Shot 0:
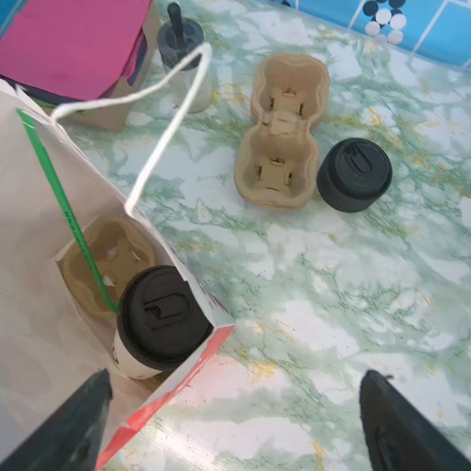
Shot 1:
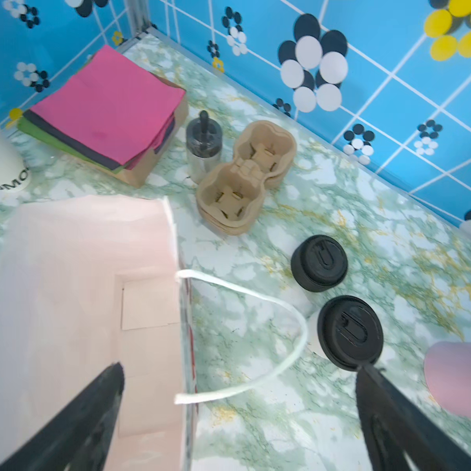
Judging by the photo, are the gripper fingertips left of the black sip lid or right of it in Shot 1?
Left

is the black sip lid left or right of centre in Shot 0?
Right

